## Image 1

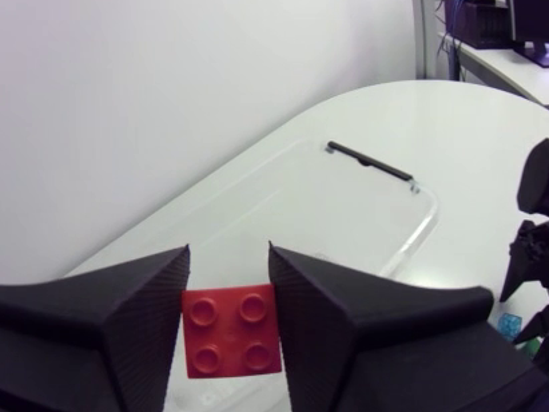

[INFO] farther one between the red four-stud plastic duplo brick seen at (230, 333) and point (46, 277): point (46, 277)
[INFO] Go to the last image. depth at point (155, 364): 6.7 cm
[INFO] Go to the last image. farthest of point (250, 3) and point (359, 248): point (250, 3)
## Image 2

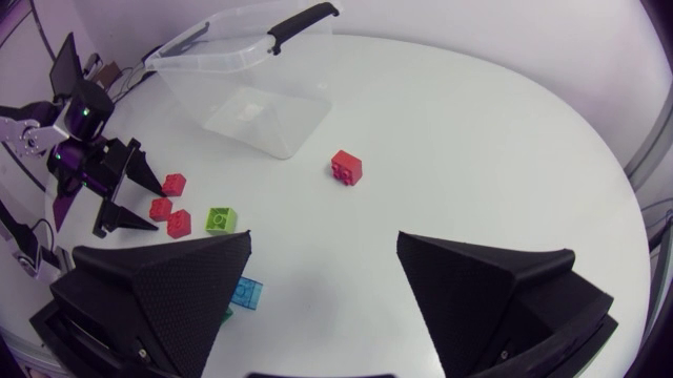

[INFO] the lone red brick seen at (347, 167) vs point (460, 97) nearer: the lone red brick seen at (347, 167)
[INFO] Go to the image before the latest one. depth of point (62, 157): 41.4 cm
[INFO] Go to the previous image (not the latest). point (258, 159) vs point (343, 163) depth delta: 33.1 cm
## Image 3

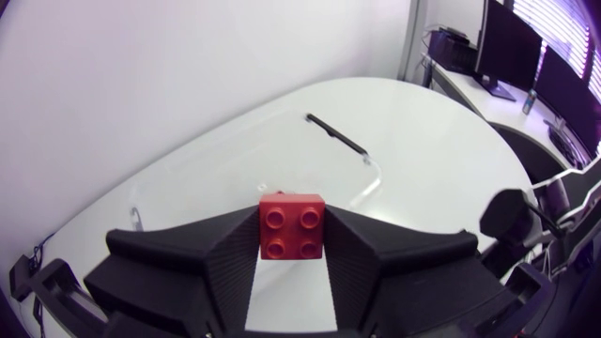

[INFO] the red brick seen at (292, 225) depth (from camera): 9.6 cm
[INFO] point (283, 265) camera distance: 31.8 cm
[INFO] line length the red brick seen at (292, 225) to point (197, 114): 53.6 cm
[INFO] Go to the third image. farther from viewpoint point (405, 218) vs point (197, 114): point (197, 114)
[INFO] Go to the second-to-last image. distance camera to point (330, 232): 26.2 cm
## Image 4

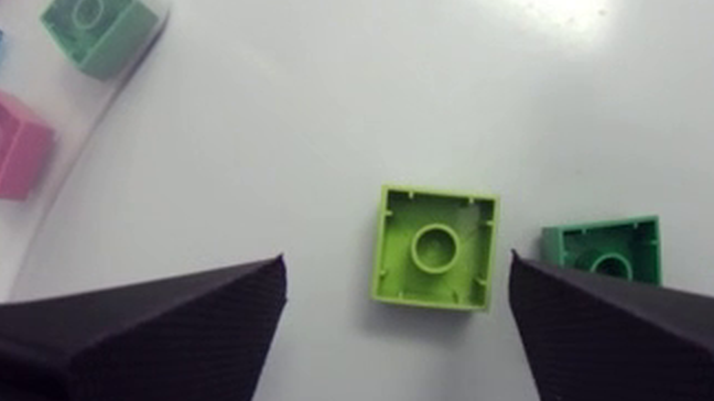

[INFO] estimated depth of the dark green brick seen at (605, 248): 13.2 cm
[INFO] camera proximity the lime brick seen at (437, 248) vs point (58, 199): the lime brick seen at (437, 248)
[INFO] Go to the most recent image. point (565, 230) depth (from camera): 12.7 cm
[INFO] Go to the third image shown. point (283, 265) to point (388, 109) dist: 55.5 cm
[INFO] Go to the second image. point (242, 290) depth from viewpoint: 21.8 cm
